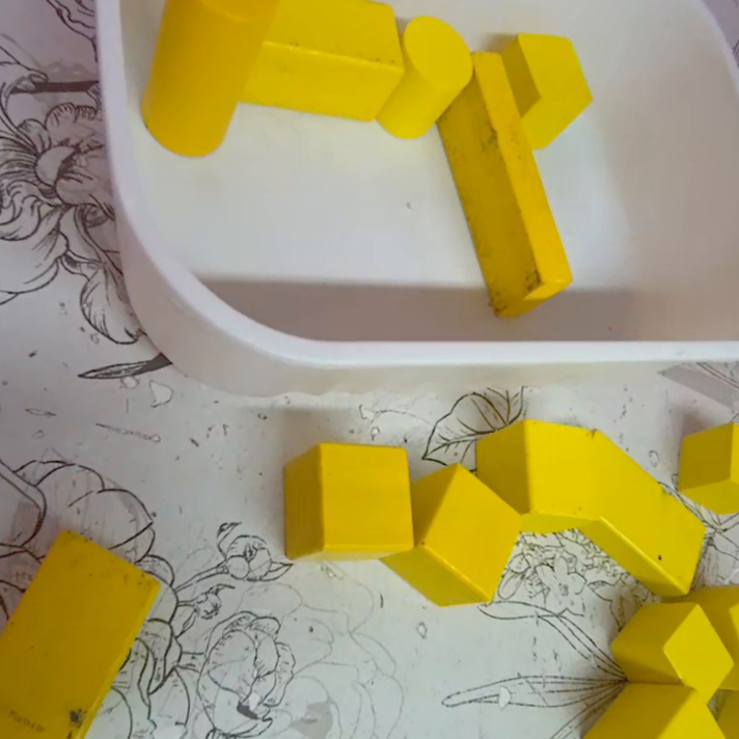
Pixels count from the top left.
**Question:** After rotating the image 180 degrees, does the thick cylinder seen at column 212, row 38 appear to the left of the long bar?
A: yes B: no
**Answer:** B

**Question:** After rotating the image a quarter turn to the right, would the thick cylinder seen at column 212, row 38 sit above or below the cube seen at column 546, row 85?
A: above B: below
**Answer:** A

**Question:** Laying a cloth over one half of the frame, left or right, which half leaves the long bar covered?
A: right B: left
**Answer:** A

